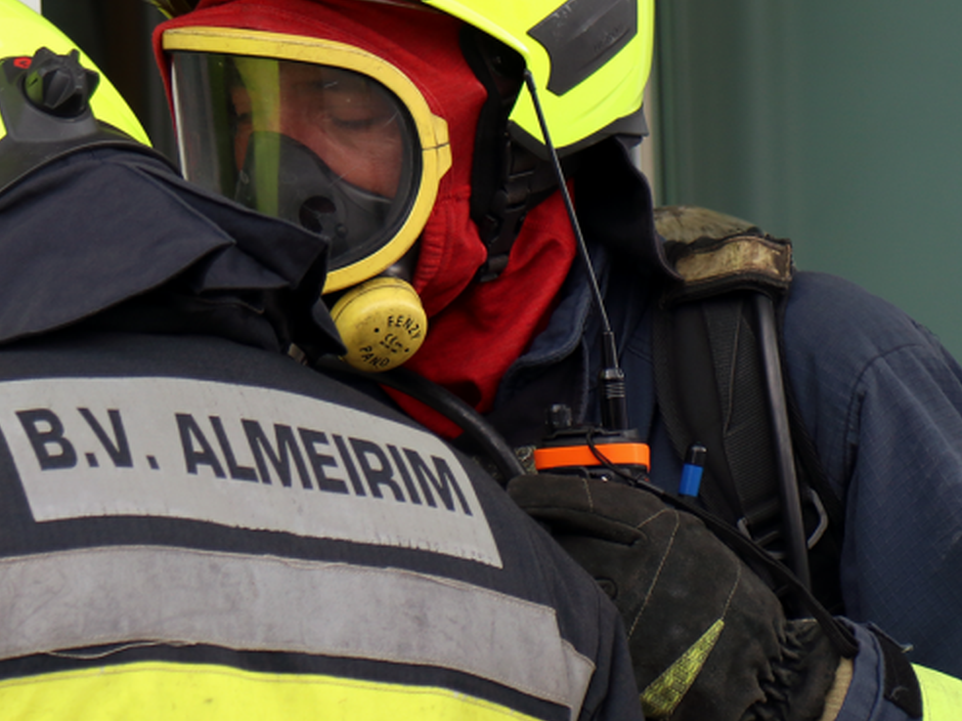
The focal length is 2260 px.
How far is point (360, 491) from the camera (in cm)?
106.0
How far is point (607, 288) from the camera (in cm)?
151.1
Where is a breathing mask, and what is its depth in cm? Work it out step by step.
Pixel: (315, 163)
Opposite edges: (216, 28), (425, 331)
Size in pixels = √((425 − 216)² + (331 − 28)²) = 368 px
Real size ≈ 23.8 cm
Depth = focal length × real size / size in pixels = 2260 × 23.8 / 368 = 146.2 cm
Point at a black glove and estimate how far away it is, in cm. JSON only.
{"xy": [695, 626], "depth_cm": 123.1}
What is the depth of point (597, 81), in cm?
152.3
